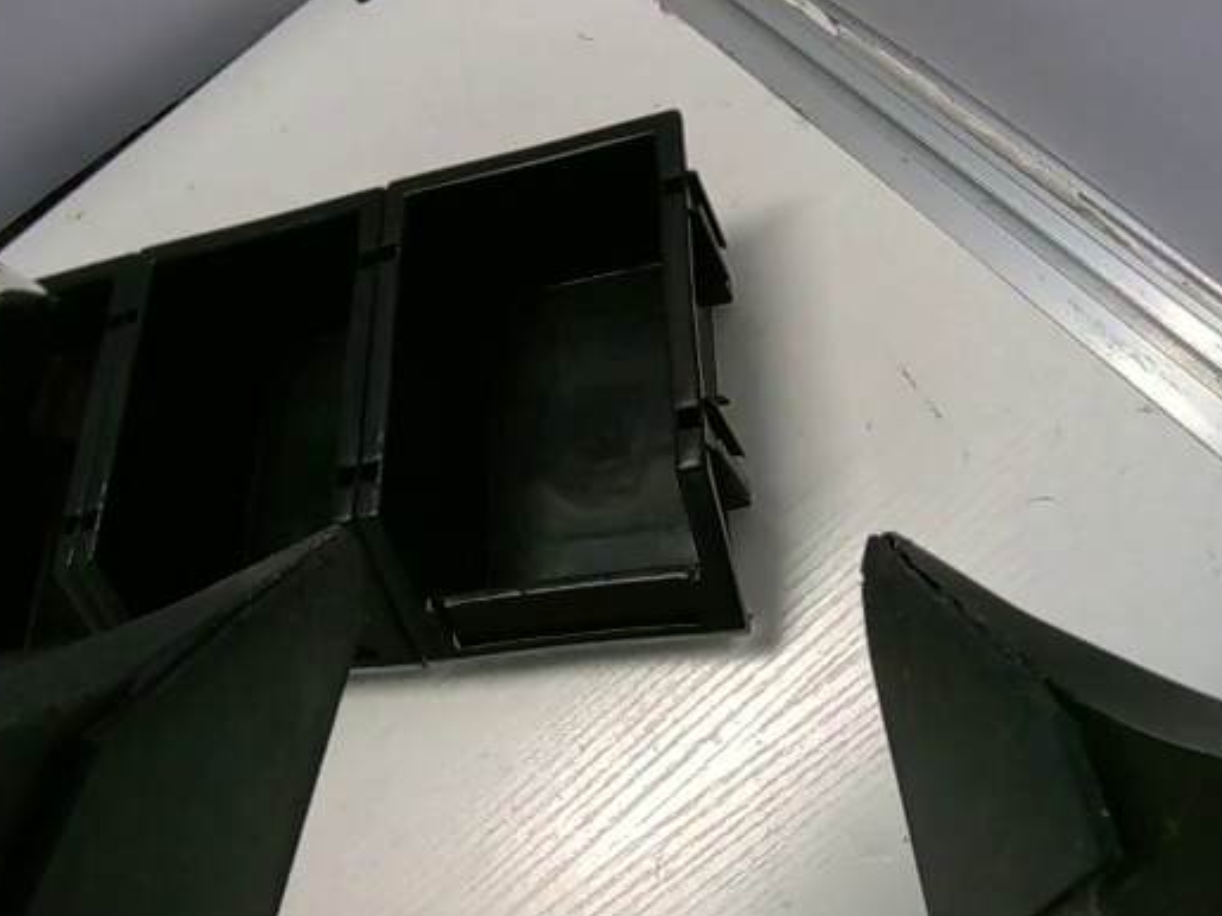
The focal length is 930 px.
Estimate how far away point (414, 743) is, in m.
0.357
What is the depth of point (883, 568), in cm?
14.0
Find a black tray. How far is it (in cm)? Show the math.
Pixel: (546, 473)
Edges: (518, 152), (564, 641)
Span in pixels = √((564 - 518)² + (641 - 152)²) = 491 px
Actual span ≈ 18.1 cm
Distance = focal length × actual span / span in pixels = 930 × 18.1 / 491 = 34.3 cm
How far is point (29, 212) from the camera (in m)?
0.592
